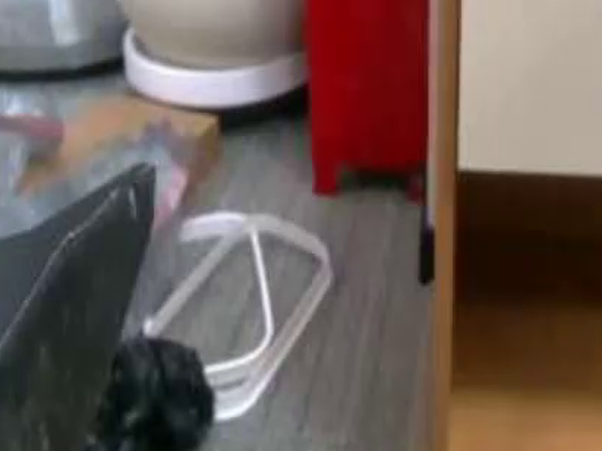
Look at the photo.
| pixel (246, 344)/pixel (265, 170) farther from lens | pixel (265, 170) |
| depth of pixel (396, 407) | 71.2 cm |
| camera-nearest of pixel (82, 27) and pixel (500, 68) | pixel (500, 68) |
